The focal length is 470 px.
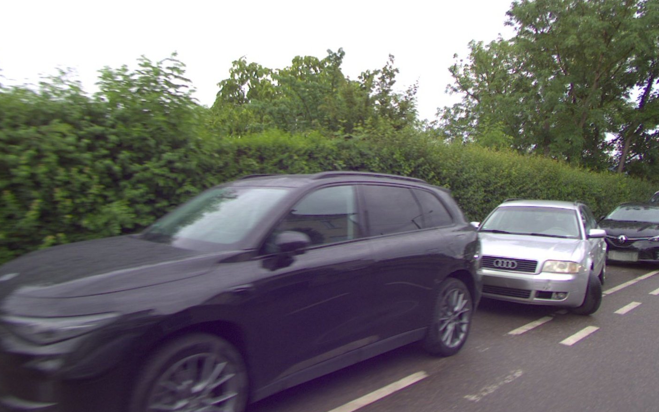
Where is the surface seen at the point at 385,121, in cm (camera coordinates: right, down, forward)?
(135, -201, 1155)

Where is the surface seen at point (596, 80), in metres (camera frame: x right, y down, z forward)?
(13.05, -5.94, 23.54)

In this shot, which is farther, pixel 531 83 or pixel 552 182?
pixel 531 83

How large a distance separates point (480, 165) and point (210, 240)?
35.0 ft

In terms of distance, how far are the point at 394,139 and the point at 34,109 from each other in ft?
24.8

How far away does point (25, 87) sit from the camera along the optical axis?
5298 millimetres

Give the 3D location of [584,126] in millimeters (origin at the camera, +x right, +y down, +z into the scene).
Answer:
(12140, -3651, 22955)

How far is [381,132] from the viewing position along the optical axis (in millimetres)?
11899

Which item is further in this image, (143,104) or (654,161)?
(654,161)

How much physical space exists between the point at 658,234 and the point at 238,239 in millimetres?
10678

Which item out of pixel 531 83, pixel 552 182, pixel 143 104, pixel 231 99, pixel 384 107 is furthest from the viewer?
pixel 531 83

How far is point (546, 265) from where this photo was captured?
598cm

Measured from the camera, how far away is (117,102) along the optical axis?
6.67 meters

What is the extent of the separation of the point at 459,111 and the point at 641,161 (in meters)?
16.5

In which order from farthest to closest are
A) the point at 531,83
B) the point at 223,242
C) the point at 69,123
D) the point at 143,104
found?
the point at 531,83
the point at 143,104
the point at 69,123
the point at 223,242

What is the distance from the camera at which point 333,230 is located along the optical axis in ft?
13.8

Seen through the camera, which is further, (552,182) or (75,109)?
(552,182)

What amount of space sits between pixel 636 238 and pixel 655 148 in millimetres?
18099

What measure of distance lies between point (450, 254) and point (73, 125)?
15.3 ft

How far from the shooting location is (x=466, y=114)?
40.6 m

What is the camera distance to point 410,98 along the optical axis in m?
12.4

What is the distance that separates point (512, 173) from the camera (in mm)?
13862

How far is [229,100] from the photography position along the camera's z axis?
24.6m
